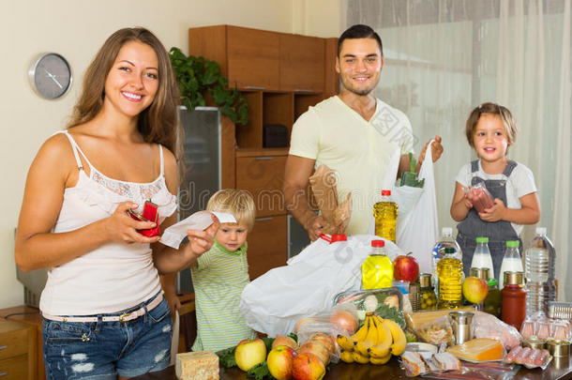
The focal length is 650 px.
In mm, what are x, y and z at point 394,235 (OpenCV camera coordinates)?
(368, 153, 2199)

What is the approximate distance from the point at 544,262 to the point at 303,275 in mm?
921

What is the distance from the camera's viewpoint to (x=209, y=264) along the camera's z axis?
216 centimetres

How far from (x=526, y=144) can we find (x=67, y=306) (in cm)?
359

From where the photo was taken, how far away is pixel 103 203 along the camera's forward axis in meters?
1.58

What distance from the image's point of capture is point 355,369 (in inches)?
63.3

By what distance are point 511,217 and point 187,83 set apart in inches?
92.7

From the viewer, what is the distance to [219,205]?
2137 mm

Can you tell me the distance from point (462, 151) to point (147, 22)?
7.88 ft

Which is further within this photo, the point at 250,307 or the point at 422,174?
the point at 422,174

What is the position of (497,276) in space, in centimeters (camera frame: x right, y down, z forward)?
(84, 34, 258)

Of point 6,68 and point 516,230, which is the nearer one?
point 516,230

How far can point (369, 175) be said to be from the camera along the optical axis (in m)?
2.55

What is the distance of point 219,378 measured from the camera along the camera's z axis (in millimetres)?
1554

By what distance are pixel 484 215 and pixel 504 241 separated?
7.7 inches

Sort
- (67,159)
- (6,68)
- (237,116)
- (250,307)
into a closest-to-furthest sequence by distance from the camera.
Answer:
(67,159), (250,307), (6,68), (237,116)

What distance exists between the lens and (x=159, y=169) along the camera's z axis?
1.80m

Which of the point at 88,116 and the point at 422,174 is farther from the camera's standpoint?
the point at 422,174

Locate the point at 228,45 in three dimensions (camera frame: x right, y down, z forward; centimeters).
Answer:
(-39, -99, 443)

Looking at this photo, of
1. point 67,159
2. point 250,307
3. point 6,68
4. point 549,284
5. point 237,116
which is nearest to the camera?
point 67,159

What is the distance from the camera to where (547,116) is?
430 centimetres

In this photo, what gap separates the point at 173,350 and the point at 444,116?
3449 millimetres

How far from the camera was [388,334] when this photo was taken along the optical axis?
1.64m
